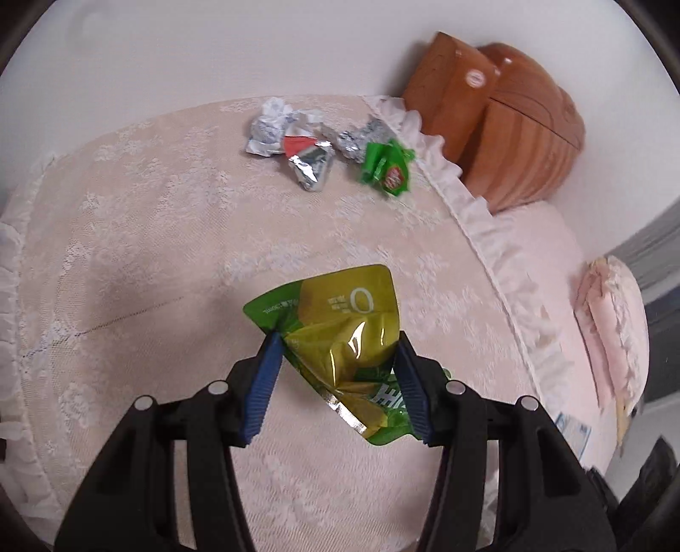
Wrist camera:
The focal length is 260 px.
How much more distant than the yellow-green snack wrapper located at [340, 336] is the green wrapper located at [387, 168]?
Answer: 17.5 centimeters
How far does the silver foil packet located at [310, 168] lie from the point of view of this shot?
Answer: 25.4 centimeters
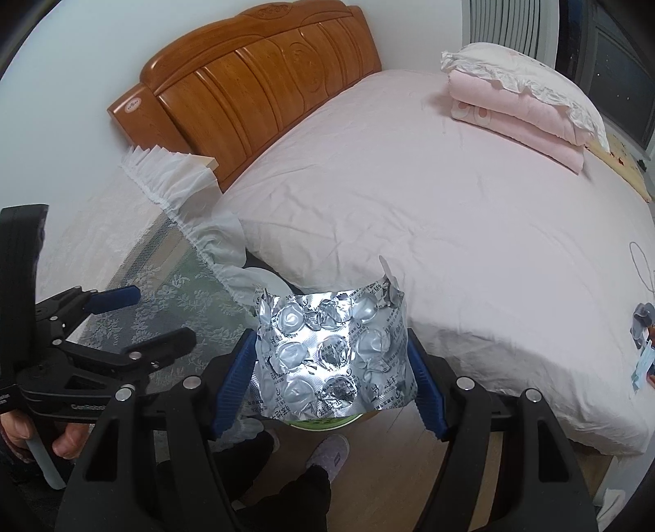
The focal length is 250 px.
How much more distant than the spot at [440, 415] is the headboard located at [254, 82]?
Answer: 63.4 centimeters
How far does the spot at [314, 474] lie from the point of view of this shot?
Answer: 64.9 centimeters
